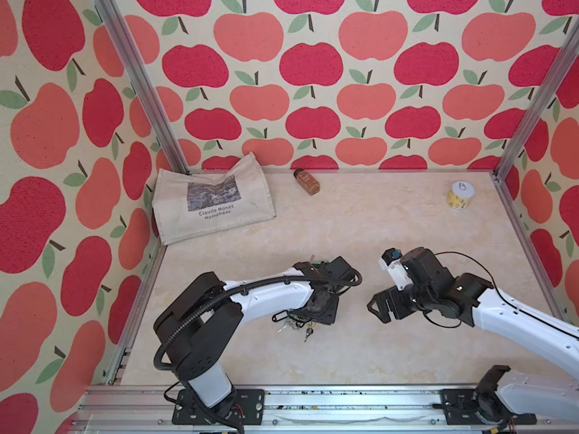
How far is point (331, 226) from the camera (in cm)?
108.8
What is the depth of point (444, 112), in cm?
110.4
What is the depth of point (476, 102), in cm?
106.4
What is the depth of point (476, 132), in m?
1.15
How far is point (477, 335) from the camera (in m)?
0.86
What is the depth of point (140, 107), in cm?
103.5
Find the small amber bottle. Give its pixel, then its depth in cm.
(306, 180), 116.2 cm
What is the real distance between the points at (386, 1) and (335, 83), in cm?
25.8
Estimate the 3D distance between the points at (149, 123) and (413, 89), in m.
0.85
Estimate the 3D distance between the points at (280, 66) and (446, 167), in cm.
70.5
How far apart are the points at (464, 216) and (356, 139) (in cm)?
44.9
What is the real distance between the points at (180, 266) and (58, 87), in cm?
54.1
